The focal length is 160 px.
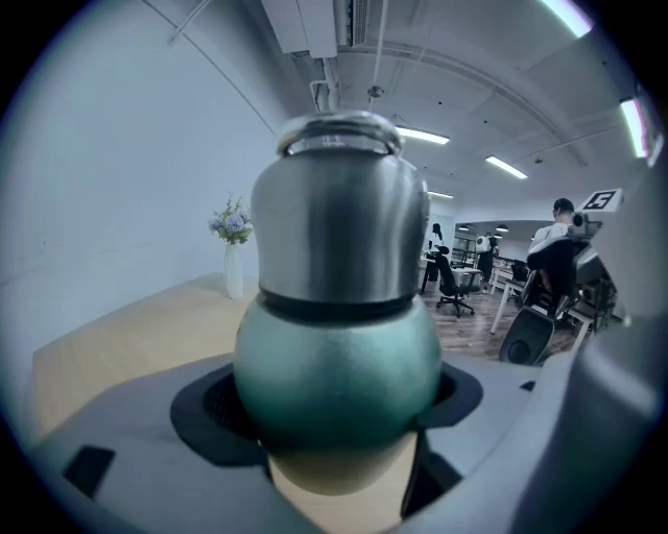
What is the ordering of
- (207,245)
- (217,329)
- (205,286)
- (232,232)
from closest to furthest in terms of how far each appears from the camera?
(217,329) → (232,232) → (205,286) → (207,245)

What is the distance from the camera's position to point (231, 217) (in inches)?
18.94

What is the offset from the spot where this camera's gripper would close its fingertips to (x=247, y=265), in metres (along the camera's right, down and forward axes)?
(-0.855, -0.076, 1.322)

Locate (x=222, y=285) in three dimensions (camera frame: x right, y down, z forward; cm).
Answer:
(-58.0, 9.1, 71.8)

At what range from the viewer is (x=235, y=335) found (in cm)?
37.2

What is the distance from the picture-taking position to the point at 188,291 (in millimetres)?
581

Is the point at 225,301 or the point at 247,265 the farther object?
the point at 247,265

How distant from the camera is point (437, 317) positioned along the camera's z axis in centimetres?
216.9

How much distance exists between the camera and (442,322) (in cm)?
200.5

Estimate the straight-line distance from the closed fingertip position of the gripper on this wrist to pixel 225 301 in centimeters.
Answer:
62.5

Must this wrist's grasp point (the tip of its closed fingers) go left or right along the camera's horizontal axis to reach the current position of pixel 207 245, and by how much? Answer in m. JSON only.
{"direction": "left", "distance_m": 0.858}

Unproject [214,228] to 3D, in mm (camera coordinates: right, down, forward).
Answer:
(-434, -141, 483)

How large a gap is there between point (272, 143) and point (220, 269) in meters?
1.626

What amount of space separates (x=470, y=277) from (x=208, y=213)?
3.441 metres

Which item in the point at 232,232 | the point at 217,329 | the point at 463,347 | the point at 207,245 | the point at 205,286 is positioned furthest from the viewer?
the point at 463,347

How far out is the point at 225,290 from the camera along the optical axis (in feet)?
2.153

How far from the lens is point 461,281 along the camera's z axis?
2.226m

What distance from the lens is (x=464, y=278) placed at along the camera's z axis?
2.207 metres

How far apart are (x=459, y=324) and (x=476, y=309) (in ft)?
3.424

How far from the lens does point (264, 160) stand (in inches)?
57.58

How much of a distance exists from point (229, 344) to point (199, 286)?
1.798 feet

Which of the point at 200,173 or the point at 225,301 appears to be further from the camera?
the point at 200,173

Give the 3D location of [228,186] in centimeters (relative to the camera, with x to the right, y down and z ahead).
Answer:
(-82.4, -63.5, 100.5)

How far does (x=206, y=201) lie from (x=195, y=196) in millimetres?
95

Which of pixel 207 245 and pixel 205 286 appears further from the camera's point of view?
pixel 207 245

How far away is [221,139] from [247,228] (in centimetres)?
99.4

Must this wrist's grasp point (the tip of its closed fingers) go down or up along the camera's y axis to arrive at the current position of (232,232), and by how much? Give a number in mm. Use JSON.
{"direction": "up", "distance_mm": 181}
